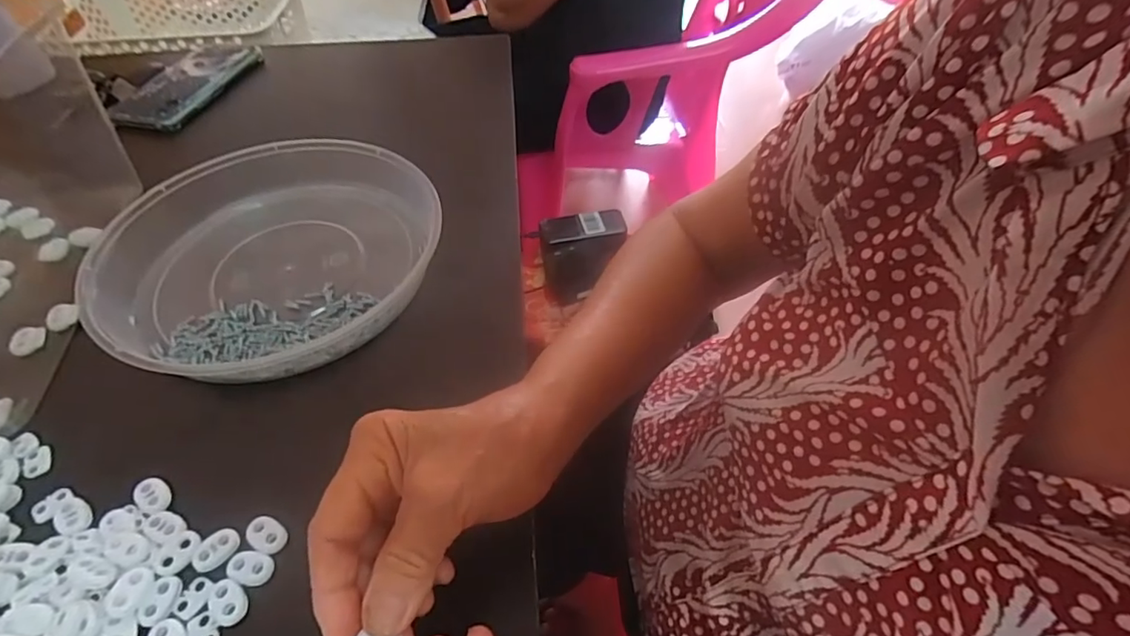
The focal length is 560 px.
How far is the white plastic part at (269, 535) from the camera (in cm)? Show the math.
Opposite edges: (251, 521), (281, 549)
Real size parallel to the image plane ≈ 2.2 cm
Apparent size = √((281 - 251)² + (549 - 521)²) = 41 px
Depth = focal length · real size / apparent size = 560 · 2.2 / 41 = 30.0 cm
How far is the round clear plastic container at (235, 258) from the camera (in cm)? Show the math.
Opposite edges: (79, 310), (441, 219)
Real size parallel to the image plane ≈ 27.6 cm
Apparent size = √((441 - 79)² + (310 - 219)²) = 373 px
Depth = focal length · real size / apparent size = 560 · 27.6 / 373 = 41.4 cm
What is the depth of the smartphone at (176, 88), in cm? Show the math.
Opposite edges: (137, 128), (254, 46)
Real size parallel to the image plane ≈ 15.3 cm
Apparent size = √((254 - 137)² + (128 - 46)²) = 143 px
Depth = focal length · real size / apparent size = 560 · 15.3 / 143 = 59.9 cm
